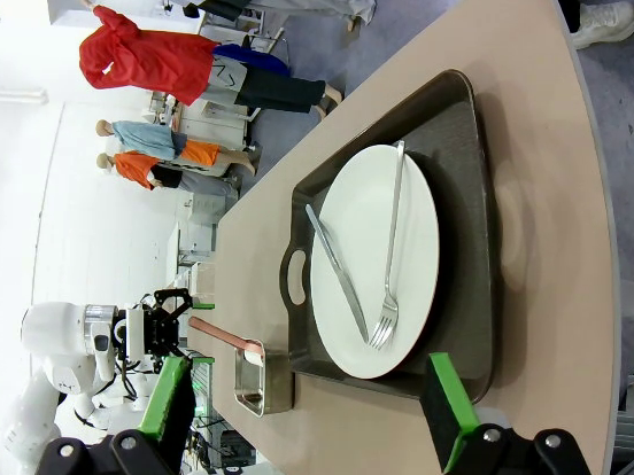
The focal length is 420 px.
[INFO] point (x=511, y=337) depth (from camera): 29.6 centimetres.
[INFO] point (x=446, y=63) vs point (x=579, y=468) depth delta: 32.7 centimetres.
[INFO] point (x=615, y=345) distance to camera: 21.6 centimetres.
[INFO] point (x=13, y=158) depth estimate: 355.9 centimetres.
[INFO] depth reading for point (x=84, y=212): 411.8 centimetres.
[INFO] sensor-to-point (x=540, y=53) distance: 28.9 centimetres.
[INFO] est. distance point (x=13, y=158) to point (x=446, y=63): 467.0 centimetres.
